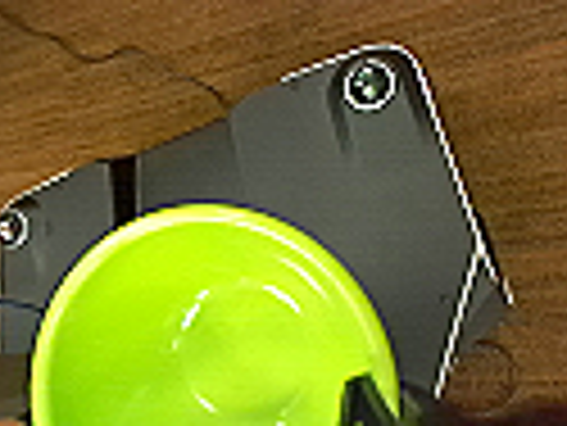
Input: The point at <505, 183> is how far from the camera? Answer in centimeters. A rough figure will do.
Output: 59
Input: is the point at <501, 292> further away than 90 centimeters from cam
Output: No
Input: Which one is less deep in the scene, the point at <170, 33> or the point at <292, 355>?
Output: point at <292, 355>
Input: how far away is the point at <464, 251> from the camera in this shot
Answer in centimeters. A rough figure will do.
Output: 36
